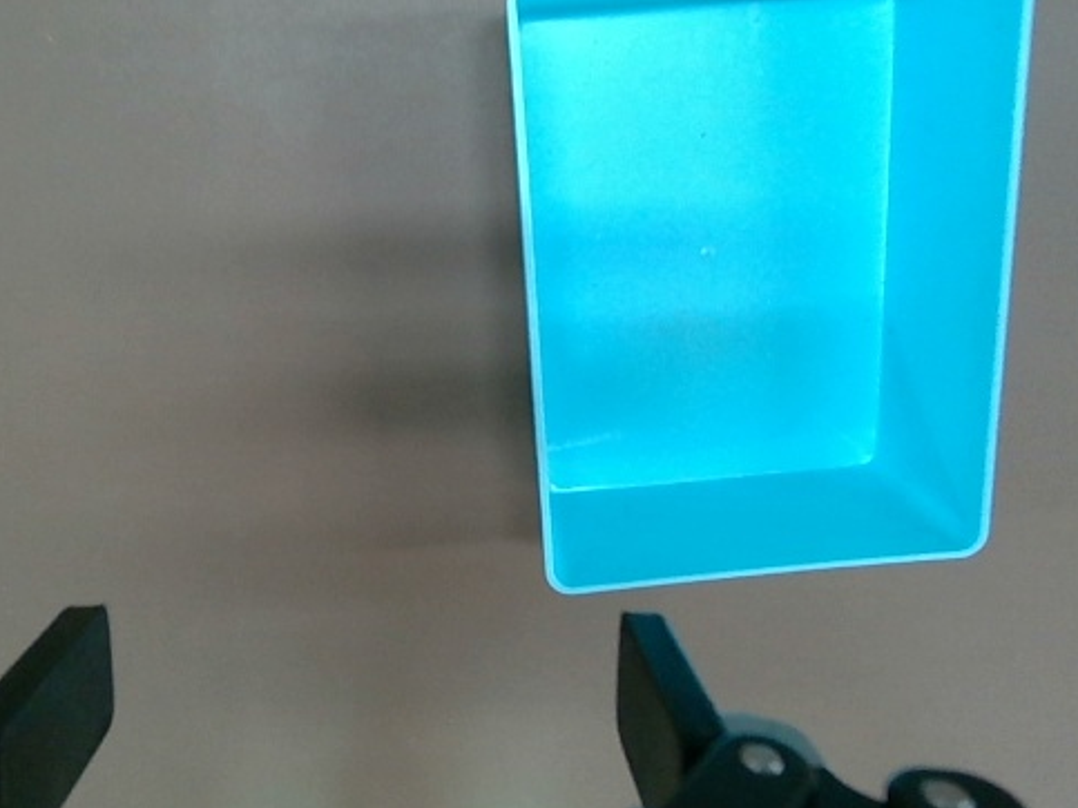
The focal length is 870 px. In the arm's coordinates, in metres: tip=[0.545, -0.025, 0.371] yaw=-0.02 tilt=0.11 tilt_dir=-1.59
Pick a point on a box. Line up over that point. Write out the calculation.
Box: at (762, 239)
Spot straight below the gripper: (405, 282)
Error right in the picture ≈ 0.216 m
Error up in the picture ≈ 0.024 m
Picture right, in the arm's axes = (cos(yaw), sin(yaw)) = (cos(-0.02), sin(-0.02)) = (1.000, -0.020)
Picture up, in the arm's axes = (-sin(yaw), cos(yaw)) = (0.020, 1.000)
Move = error right × picture right + error up × picture up = 0.216 × (1.000, -0.020) + 0.024 × (0.020, 1.000) = (0.216, 0.020) m
New position = tip + move = (0.545, -0.025) + (0.216, 0.020) = (0.761, -0.005) m
Distance to move = √(0.216² + 0.020²) = 0.217 m
Lined up already (within 0.02 m)? 0.217 ≥ 0.02, so no
